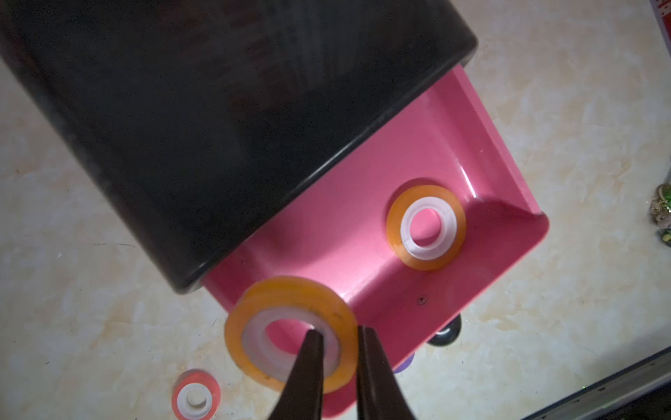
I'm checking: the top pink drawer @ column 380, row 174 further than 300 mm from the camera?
no
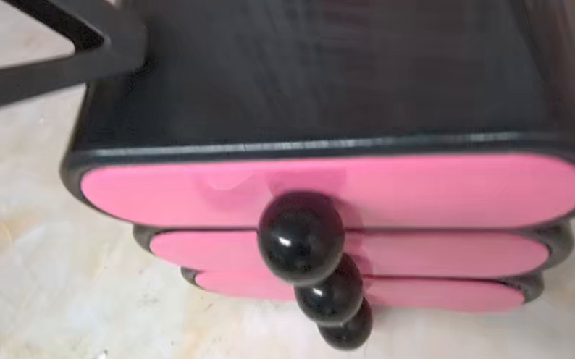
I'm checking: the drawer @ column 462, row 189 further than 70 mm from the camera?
yes
